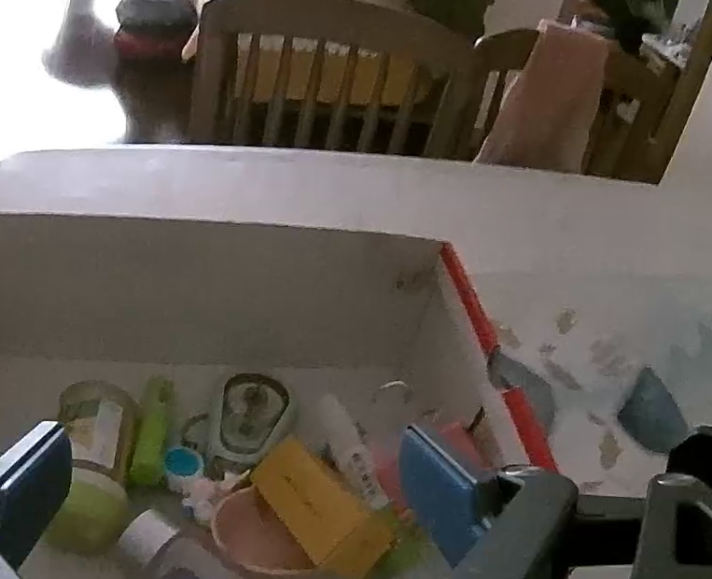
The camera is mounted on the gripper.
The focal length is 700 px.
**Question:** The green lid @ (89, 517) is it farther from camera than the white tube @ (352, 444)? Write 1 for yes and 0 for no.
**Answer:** 0

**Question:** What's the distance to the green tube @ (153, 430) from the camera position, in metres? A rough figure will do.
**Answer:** 0.36 m.

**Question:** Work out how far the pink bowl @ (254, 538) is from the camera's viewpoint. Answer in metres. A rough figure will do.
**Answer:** 0.33 m.

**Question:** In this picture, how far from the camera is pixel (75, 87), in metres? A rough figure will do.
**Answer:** 2.33 m.

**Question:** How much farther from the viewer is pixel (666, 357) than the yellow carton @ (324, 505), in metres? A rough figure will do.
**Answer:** 0.25 m.

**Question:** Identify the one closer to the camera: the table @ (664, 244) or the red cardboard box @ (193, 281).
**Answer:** The red cardboard box.

